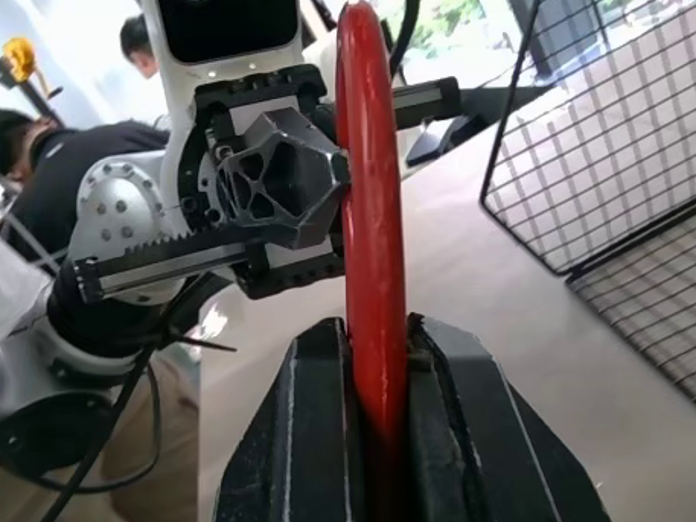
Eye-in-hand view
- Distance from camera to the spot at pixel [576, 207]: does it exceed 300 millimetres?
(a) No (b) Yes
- b
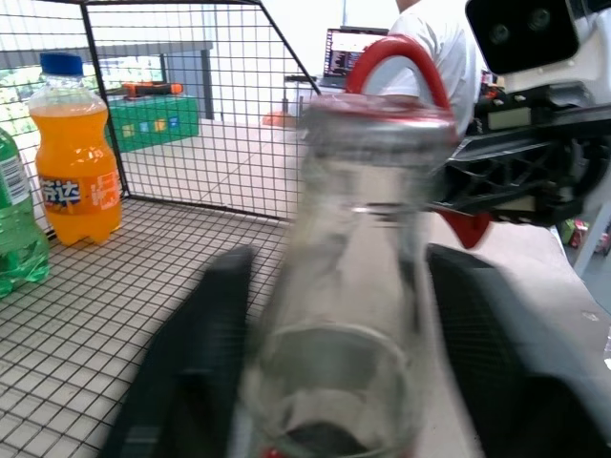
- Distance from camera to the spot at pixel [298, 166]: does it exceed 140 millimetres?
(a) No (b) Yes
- a
